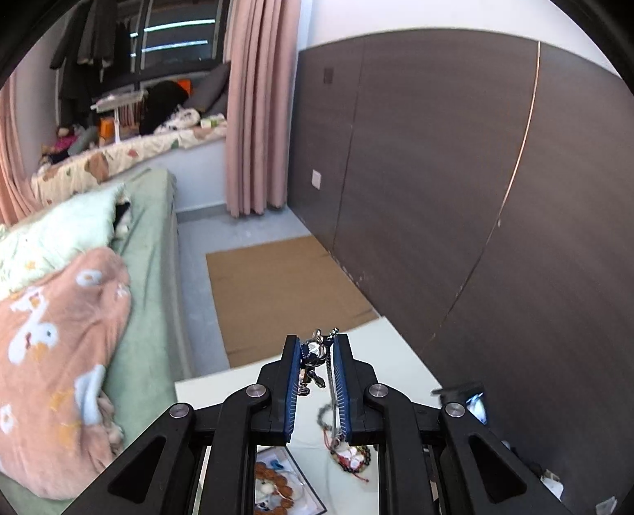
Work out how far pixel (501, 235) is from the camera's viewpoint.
~548 mm
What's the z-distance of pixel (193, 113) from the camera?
~1376 mm
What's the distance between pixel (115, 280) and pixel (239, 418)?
~644 mm
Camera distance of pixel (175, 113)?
~1428 mm
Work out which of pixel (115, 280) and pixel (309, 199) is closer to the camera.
pixel (115, 280)
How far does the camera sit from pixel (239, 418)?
~59 mm
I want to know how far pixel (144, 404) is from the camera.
~300 mm
